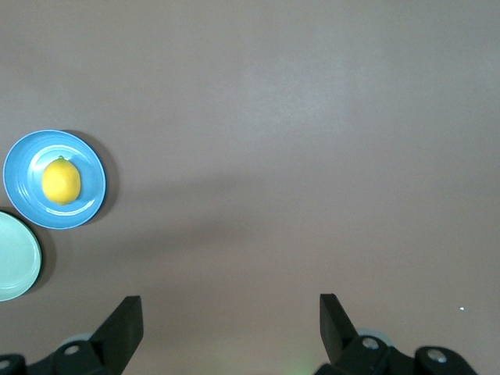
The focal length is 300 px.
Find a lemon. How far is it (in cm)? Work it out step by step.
Pixel: (61, 176)
Edge pixels: (46, 167), (76, 197)
Span in pixels = √((76 - 46)² + (197 - 167)²) = 42 px
True span ≈ 7.6 cm
Depth = focal length × true span / span in pixels = 300 × 7.6 / 42 = 54.3 cm
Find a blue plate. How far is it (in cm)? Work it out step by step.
Pixel: (39, 148)
Edge pixels: (17, 142), (91, 216)
Span in pixels = √((91 - 17)² + (216 - 142)²) = 105 px
True span ≈ 19.8 cm
Depth = focal length × true span / span in pixels = 300 × 19.8 / 105 = 56.6 cm
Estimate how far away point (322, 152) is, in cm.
61.2
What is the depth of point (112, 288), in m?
0.655
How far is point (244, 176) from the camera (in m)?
0.618
